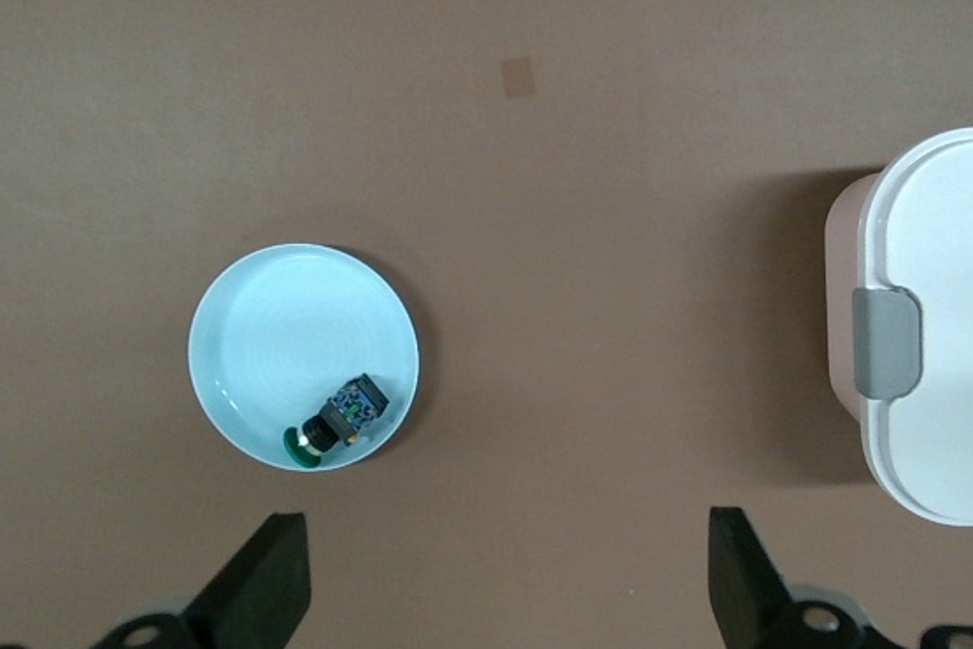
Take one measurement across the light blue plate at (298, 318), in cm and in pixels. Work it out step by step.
Physical size ≈ 18.6 cm
Edges: (188, 356), (418, 356)
Size in the image = 418 − 188 = 230 px
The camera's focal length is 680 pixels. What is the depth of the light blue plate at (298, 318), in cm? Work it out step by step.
Distance = focal length × physical size / size in the image = 680 × 18.6 / 230 = 55.0 cm
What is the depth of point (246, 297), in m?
0.548
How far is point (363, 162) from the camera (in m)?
0.537
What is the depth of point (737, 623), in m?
0.124
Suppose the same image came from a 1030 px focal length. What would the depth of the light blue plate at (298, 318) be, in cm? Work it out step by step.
Distance = focal length × physical size / size in the image = 1030 × 18.6 / 230 = 83.3 cm
